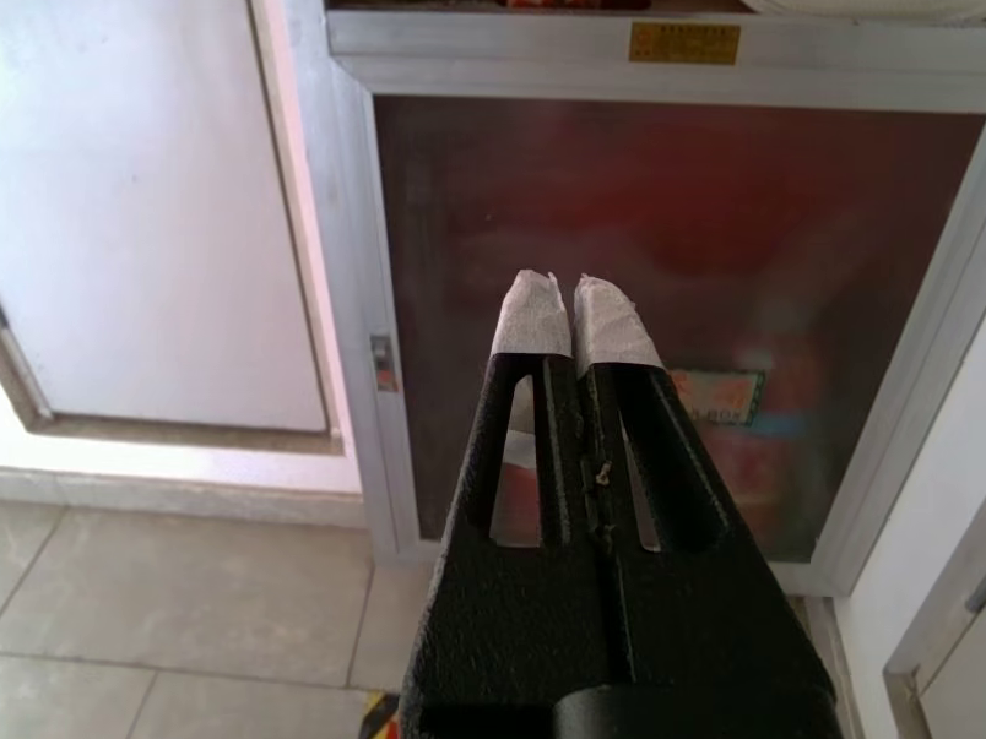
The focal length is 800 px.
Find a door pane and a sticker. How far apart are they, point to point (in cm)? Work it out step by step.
Door pane: at (756, 213), depth: about 79.3 cm
Sticker: at (668, 42), depth: about 69.3 cm
Gap across the image: about 17.2 cm
Depth gap = 79.3 - 69.3 = 10.0 cm
Straight-line distance = sqrt(gap across the image^2 + depth gap^2) = sqrt(17.2^2 + 10.0^2) = 19.9 cm
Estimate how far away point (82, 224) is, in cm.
114.7
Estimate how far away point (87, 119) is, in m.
1.043
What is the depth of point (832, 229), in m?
0.797
